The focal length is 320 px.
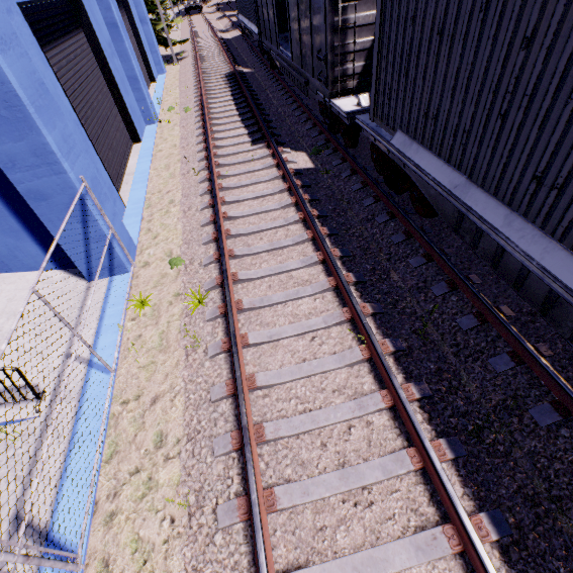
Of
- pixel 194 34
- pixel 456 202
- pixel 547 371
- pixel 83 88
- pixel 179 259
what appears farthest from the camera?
pixel 194 34

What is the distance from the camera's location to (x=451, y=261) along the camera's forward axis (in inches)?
244

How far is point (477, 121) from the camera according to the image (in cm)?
456

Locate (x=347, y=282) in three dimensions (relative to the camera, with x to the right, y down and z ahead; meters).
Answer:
(1.08, -0.09, 5.77)

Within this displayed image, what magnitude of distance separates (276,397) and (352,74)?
858 cm

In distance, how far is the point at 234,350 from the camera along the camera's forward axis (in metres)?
5.05

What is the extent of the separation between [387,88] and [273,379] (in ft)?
20.5

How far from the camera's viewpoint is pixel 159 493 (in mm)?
4201

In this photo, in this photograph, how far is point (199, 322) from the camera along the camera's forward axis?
5.96 m

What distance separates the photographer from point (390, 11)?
5780 mm

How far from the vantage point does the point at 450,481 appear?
3638 millimetres

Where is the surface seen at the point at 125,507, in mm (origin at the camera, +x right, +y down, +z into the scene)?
(-2004, 2744, 4137)

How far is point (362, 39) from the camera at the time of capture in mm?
8115

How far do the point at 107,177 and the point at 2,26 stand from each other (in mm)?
4039

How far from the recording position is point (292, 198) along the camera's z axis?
8.11m

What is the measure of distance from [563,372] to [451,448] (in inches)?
80.4

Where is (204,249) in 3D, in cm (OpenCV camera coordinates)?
(-189, -88, 738)

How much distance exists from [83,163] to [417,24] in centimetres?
642

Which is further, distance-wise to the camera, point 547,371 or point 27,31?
point 27,31

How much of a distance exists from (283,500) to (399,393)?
6.29ft

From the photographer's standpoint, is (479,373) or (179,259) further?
(179,259)

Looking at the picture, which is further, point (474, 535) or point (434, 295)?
point (434, 295)

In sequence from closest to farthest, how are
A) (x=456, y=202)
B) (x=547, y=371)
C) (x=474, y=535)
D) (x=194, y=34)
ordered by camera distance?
(x=474, y=535), (x=547, y=371), (x=456, y=202), (x=194, y=34)
